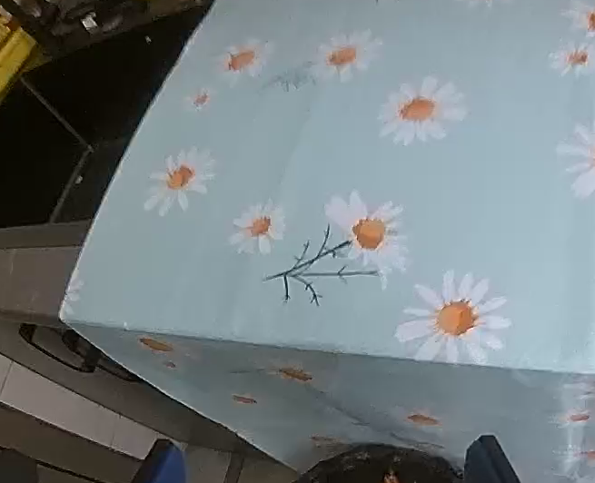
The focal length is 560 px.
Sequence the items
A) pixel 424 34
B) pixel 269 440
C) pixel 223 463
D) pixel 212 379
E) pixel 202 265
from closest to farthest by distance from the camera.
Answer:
1. pixel 202 265
2. pixel 424 34
3. pixel 212 379
4. pixel 269 440
5. pixel 223 463

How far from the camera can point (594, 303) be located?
0.785ft

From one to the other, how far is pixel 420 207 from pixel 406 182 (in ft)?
0.071

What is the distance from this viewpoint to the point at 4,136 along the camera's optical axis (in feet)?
2.505

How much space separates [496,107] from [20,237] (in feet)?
1.422

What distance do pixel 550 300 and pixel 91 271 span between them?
326 mm

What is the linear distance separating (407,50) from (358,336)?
229mm

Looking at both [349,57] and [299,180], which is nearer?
[299,180]

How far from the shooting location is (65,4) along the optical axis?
74.6 cm

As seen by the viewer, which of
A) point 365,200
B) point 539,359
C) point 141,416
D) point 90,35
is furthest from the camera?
point 141,416

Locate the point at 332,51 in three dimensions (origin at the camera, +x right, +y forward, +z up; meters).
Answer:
(0.027, 0.435, 0.155)

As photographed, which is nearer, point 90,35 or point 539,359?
point 539,359

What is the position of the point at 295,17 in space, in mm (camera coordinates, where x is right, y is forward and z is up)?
(-3, 491, 209)

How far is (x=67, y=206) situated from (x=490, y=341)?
2.491 ft

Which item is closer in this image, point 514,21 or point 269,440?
point 514,21

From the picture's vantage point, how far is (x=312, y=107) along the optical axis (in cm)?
40.3

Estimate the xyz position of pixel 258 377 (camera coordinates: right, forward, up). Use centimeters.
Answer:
(-2.9, 39.5, -9.8)

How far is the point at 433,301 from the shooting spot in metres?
0.278

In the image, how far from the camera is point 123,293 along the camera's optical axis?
38.3 cm

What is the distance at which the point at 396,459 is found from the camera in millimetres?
583

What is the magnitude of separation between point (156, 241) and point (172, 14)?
1.181 ft

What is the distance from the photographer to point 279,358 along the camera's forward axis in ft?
1.085

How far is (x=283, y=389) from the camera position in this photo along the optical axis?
0.413 metres
